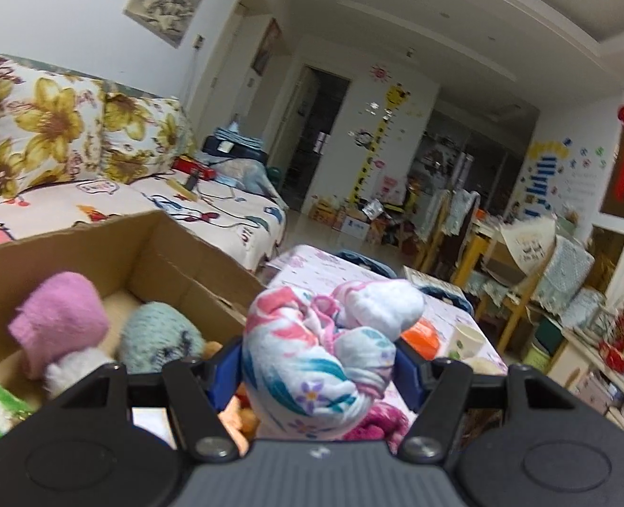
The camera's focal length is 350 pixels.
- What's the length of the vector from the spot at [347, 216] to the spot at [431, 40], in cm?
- Around 223.1 centimetres
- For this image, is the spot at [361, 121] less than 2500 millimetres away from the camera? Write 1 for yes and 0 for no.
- 0
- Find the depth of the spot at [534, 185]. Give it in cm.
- Around 279.2 centimetres
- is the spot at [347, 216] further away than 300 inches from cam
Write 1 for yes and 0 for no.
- 0
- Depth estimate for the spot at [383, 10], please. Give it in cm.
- Around 258.3 centimetres
